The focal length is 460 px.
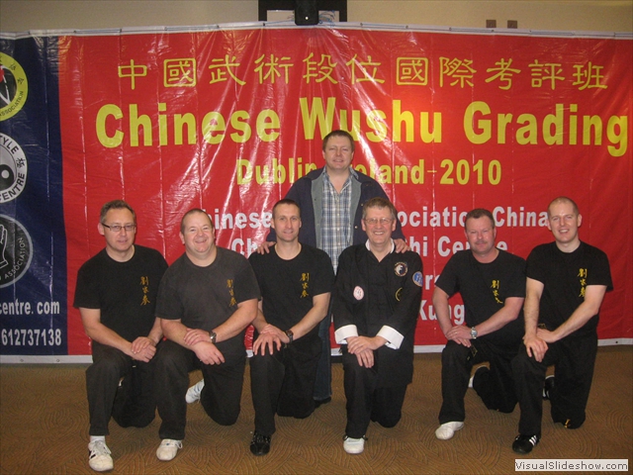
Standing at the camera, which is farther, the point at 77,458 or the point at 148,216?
the point at 148,216

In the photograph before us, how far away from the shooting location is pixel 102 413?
229 cm

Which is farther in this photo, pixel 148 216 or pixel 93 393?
pixel 148 216

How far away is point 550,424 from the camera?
2652mm

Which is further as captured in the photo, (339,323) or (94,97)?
(94,97)

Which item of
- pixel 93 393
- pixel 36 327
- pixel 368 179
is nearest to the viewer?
pixel 93 393

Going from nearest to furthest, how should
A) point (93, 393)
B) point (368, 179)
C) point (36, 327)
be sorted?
1. point (93, 393)
2. point (368, 179)
3. point (36, 327)

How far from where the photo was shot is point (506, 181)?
3.78 metres

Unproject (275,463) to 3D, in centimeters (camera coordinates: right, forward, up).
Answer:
(-21, 231, -114)

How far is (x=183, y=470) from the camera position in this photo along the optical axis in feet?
7.38

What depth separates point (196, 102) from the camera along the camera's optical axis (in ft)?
11.9

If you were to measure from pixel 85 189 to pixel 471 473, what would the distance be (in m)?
3.34

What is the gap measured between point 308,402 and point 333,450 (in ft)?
1.18

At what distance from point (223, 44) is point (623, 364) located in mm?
4023

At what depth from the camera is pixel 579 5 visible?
4336mm

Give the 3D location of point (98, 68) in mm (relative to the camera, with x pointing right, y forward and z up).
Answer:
(-1722, 3613, 1332)

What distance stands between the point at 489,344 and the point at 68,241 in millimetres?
3226

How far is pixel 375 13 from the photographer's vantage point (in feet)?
13.8

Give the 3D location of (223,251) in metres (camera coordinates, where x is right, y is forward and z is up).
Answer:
(-0.54, 2.64, -0.08)

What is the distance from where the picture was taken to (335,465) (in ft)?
7.48

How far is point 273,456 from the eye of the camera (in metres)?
2.37

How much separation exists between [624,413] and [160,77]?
3972 millimetres

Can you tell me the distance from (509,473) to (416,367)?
1460mm
